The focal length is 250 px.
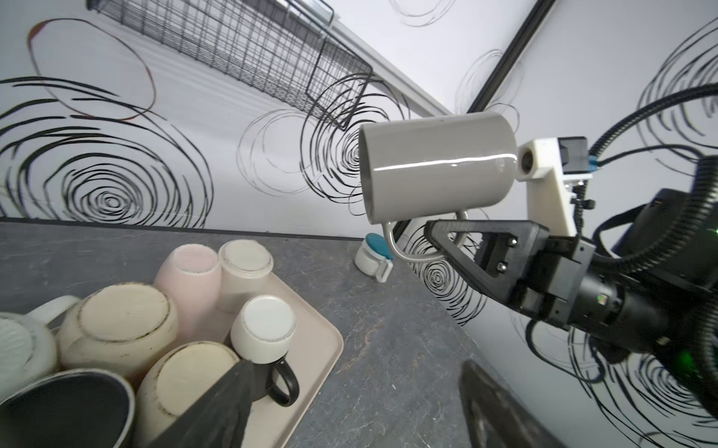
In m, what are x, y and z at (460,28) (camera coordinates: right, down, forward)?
(0.241, -0.434, 0.581)

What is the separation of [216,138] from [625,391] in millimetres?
931

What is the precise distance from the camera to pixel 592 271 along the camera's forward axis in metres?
0.204

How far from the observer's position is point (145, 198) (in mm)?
460

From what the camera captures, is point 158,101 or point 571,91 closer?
point 158,101

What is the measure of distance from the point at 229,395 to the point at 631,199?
75.8cm

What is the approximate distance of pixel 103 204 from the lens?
429 mm

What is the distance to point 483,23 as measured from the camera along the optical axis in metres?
0.607

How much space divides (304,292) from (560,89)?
76.4 centimetres

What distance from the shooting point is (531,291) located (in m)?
0.188

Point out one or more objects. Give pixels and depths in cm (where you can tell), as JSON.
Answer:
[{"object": "teal lid", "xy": [381, 243]}, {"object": "mug", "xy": [435, 166], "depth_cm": 18.9}, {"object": "beige tray", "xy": [318, 349], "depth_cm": 42.4}]

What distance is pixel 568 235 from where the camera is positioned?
207 mm

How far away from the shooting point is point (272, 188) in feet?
1.923

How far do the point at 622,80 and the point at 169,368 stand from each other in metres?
0.910

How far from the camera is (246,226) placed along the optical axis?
23.68 inches

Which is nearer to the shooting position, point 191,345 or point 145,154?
point 191,345

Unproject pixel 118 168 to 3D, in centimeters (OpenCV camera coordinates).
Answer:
(-39.5, -9.3, 41.6)

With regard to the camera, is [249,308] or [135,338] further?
[249,308]
